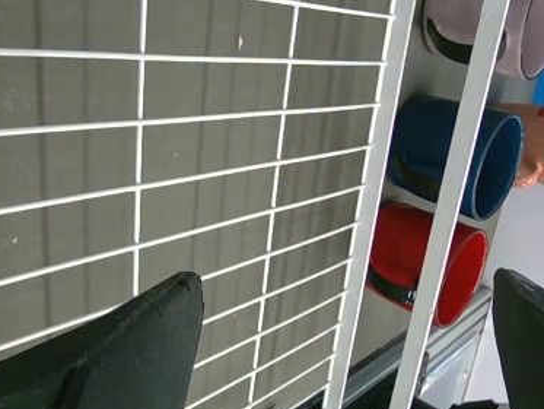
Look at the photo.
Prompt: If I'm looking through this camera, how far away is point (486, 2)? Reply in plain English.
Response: The camera depth at point (486, 2) is 29.3 cm.

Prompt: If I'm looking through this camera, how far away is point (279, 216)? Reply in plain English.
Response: The camera depth at point (279, 216) is 38.7 cm.

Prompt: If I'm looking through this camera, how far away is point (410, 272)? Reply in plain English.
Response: The camera depth at point (410, 272) is 43.8 cm.

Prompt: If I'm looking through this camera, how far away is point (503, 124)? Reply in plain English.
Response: The camera depth at point (503, 124) is 43.6 cm.

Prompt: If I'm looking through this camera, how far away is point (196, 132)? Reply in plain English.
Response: The camera depth at point (196, 132) is 31.0 cm.

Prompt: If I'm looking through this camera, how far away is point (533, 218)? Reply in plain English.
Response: The camera depth at point (533, 218) is 74.7 cm.

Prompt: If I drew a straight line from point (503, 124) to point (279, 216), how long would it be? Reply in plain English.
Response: From point (503, 124) to point (279, 216) it is 19.9 cm.

